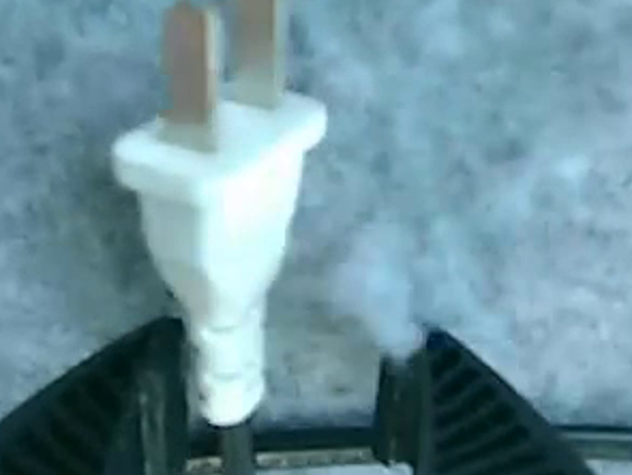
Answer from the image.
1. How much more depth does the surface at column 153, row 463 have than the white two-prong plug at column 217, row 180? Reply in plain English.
About 2.1 centimeters.
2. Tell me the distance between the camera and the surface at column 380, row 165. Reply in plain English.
The camera is 11.4 centimeters from the surface at column 380, row 165.
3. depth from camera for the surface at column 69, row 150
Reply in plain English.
Depth: 11.0 centimeters.
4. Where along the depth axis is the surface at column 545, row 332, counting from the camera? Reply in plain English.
Around 12.6 centimeters.
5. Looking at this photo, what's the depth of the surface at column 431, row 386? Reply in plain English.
About 11.1 centimeters from the camera.
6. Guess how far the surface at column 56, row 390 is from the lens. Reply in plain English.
Estimated at 10.7 centimeters.
